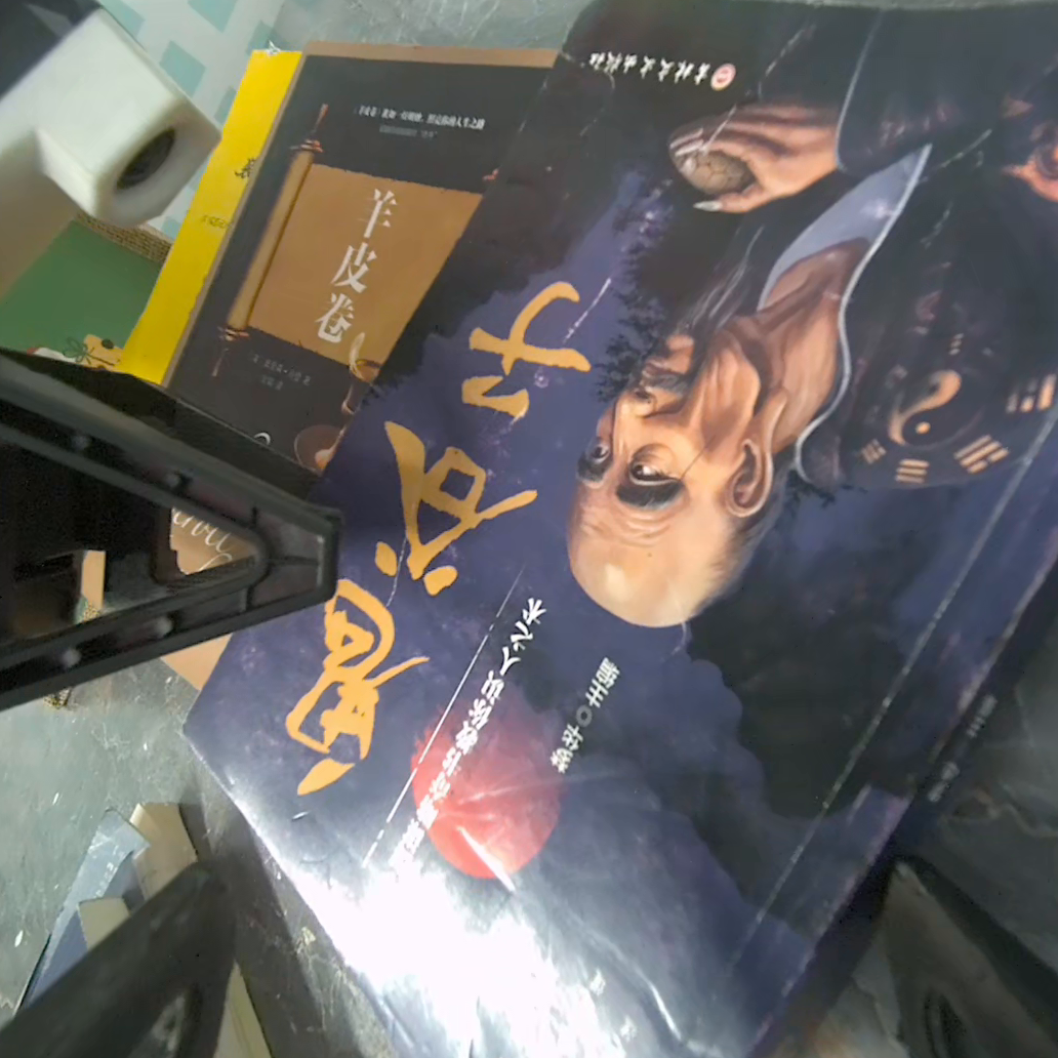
1. width of the dark blue book at [791, 365] (centimeters)? Just the number.
20.2
